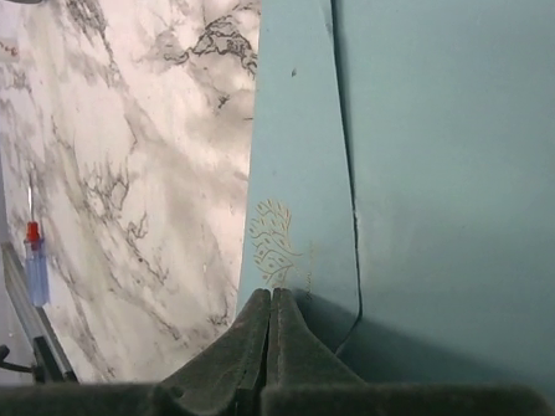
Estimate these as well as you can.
<question>As seen in the photo, which lies farther from the camera: the point at (x=448, y=245) or the point at (x=57, y=368)?</question>
<answer>The point at (x=57, y=368).</answer>
<question>As seen in the photo, which lies farther from the camera: the point at (x=205, y=121) or the point at (x=467, y=50)?</question>
<answer>The point at (x=205, y=121).</answer>
<question>what depth is the point at (x=272, y=365) at</question>
<answer>Roughly 86 mm.</answer>
<question>Work out how far the point at (x=498, y=312) is from the camera's viewpoint.</question>
<answer>Roughly 97 mm.</answer>
<question>Give the depth of the point at (x=486, y=117) relative to the camera.</question>
<answer>Roughly 95 mm.</answer>
